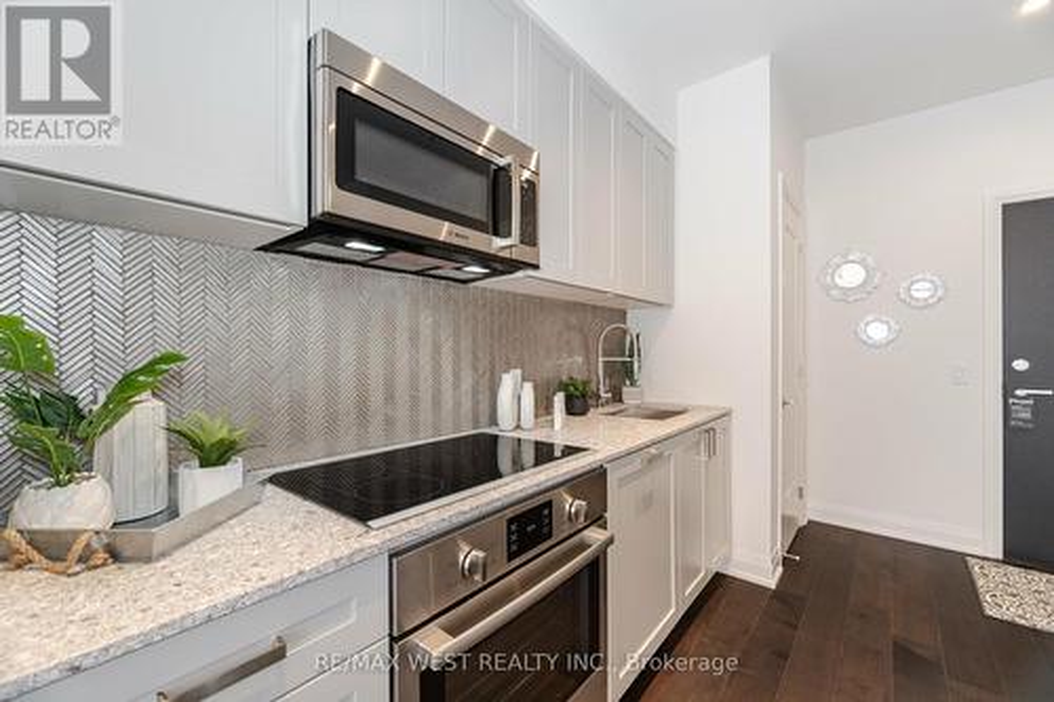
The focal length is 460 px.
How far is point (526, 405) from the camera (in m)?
1.893
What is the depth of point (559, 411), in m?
1.981
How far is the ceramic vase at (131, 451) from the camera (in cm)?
89.3
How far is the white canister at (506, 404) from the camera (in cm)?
183.6
